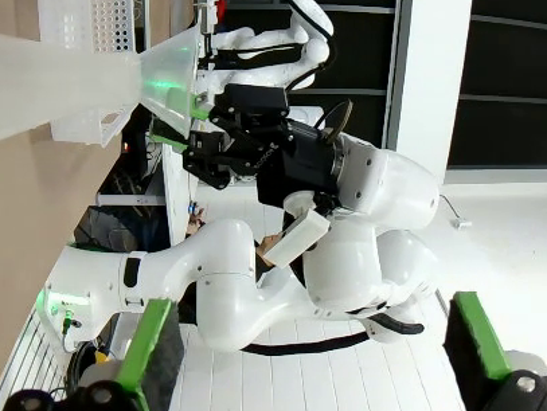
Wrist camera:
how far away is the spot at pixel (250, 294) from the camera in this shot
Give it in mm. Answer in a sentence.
The distance from the camera to the spot at pixel (250, 294) is 843 millimetres.
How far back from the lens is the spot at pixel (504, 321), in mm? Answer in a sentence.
The range from the camera to the spot at pixel (504, 321) is 3344 millimetres.
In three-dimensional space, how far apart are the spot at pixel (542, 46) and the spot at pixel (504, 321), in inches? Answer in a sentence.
The spot at pixel (542, 46) and the spot at pixel (504, 321) sit about 119.4 inches from each other.
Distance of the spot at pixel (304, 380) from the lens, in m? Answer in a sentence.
Seen from the camera, the spot at pixel (304, 380) lies at a depth of 3.132 metres.
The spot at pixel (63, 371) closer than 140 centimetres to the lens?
yes
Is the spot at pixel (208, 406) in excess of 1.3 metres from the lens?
yes
